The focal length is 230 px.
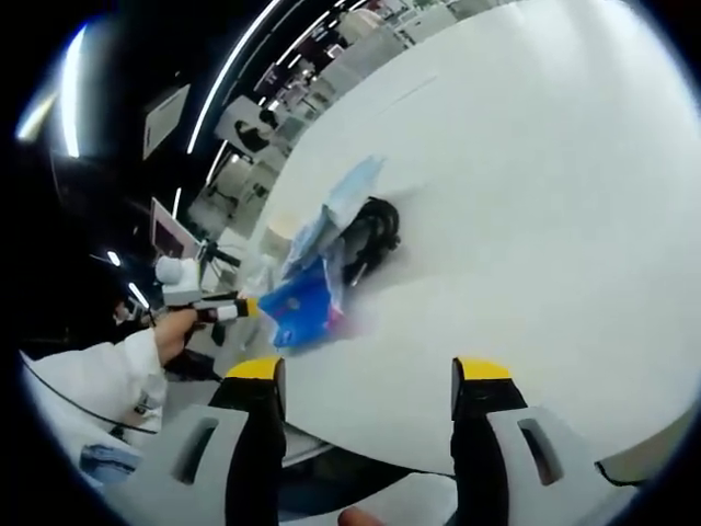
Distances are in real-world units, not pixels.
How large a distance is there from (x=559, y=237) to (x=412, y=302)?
0.412 ft

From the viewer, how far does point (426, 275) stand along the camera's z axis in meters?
0.18

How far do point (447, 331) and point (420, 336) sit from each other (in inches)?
0.90

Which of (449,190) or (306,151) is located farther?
(306,151)

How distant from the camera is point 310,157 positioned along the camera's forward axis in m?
0.67

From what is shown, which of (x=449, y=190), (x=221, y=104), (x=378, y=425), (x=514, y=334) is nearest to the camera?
(x=514, y=334)

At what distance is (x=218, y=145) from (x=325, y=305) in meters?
5.13

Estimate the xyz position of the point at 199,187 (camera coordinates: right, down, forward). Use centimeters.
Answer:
(-364.2, -150.8, 403.9)

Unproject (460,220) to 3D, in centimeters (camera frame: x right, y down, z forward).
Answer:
(8.2, -3.0, 18.3)

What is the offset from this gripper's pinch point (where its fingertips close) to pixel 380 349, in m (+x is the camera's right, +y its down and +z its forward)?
(0.003, 0.023, 0.055)

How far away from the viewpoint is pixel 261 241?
0.39 metres

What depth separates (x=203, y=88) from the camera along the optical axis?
2.52m

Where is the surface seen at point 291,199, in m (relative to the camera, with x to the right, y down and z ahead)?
(-0.187, -0.145, 0.571)

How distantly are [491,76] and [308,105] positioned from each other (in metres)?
3.79

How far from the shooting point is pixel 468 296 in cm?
15.1

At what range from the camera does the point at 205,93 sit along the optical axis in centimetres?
267.3

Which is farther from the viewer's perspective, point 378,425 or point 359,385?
point 359,385

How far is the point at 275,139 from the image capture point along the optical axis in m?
2.71

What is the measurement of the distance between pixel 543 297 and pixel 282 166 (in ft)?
13.48

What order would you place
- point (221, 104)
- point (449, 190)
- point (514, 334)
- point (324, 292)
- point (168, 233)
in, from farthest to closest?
point (221, 104), point (168, 233), point (324, 292), point (449, 190), point (514, 334)

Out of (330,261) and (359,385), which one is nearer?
(359,385)

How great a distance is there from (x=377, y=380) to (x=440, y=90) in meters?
0.43

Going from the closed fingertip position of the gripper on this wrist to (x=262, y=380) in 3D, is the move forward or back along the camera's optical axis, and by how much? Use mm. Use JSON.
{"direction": "back", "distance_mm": 51}

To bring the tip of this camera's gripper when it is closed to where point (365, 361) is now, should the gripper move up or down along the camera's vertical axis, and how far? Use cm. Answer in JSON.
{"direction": "down", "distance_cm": 3.7}

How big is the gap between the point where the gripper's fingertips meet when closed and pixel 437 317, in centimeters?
5.5

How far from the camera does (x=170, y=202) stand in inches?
146.81

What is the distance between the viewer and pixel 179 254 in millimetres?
659
